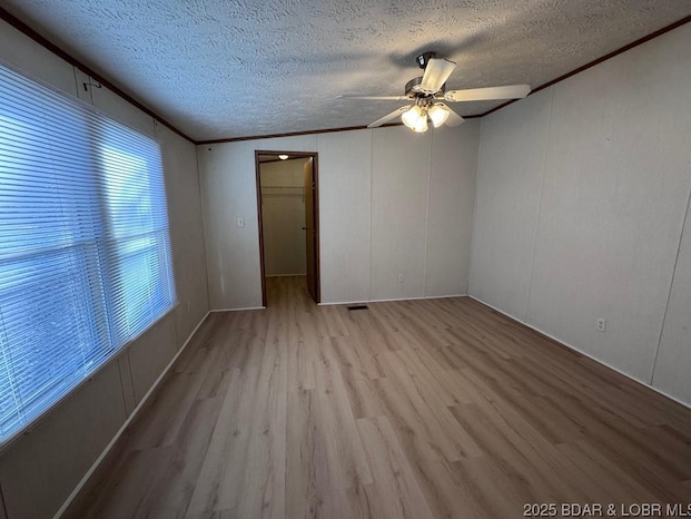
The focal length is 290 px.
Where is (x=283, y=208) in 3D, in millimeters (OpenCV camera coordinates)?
(-1214, -989, 5633)

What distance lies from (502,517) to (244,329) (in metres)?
2.78

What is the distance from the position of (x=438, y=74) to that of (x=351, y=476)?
2223 millimetres

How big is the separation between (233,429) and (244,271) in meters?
2.36

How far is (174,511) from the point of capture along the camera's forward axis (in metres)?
1.33

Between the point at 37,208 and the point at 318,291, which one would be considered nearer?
the point at 37,208

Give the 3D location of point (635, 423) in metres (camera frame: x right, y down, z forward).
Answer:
(1.82, 1.02, 1.83)

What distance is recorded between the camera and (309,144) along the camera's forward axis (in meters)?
3.74

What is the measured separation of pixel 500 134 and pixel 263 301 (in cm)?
373

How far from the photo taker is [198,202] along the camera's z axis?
3571mm

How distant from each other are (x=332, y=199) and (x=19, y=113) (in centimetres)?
296

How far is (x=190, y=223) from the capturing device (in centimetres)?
326

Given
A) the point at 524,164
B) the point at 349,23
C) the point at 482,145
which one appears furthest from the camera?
the point at 482,145

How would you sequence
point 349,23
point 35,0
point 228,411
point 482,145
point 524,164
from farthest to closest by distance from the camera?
point 482,145
point 524,164
point 228,411
point 349,23
point 35,0

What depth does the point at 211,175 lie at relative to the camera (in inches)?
143

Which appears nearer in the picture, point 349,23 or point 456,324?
point 349,23

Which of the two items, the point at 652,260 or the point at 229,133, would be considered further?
the point at 229,133

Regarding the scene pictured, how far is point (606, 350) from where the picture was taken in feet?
8.04

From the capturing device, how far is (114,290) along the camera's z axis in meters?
1.77

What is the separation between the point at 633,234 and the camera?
2.20 m

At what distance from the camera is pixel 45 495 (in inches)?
48.9

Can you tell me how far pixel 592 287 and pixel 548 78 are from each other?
6.37 ft

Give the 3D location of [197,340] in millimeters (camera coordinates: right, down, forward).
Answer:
(-1564, 849, 3061)
